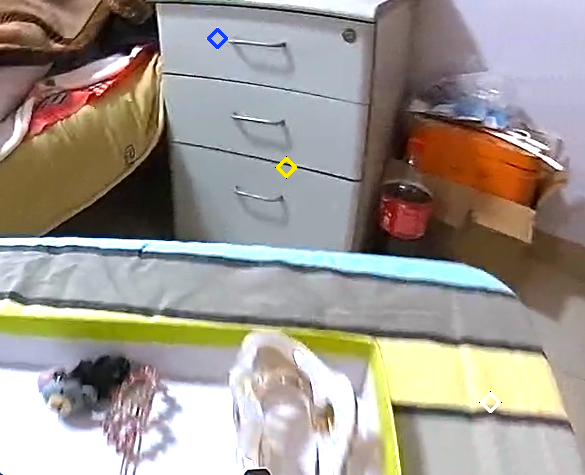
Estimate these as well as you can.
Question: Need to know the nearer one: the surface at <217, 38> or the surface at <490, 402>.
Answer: surface at <490, 402>

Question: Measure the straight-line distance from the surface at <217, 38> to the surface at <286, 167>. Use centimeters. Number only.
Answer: 25.9

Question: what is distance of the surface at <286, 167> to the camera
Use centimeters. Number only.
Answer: 100.9

